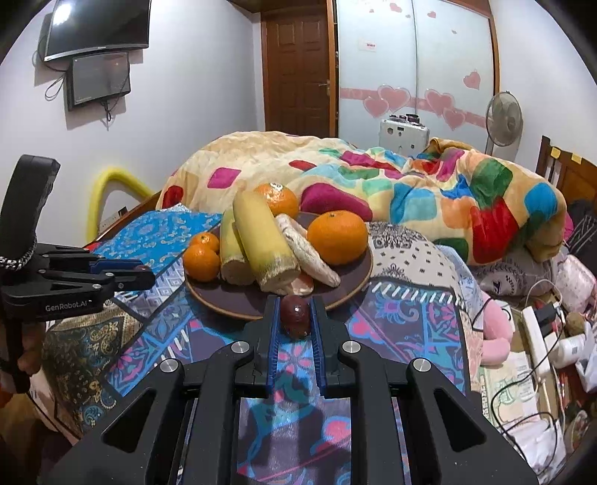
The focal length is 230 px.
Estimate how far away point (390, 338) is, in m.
0.17
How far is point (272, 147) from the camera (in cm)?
80.5
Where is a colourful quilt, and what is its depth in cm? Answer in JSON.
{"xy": [477, 204], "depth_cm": 44.8}
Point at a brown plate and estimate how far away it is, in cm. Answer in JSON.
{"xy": [239, 302], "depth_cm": 19.3}
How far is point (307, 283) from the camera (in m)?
0.20
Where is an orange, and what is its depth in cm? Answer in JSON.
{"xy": [338, 234], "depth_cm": 21.5}
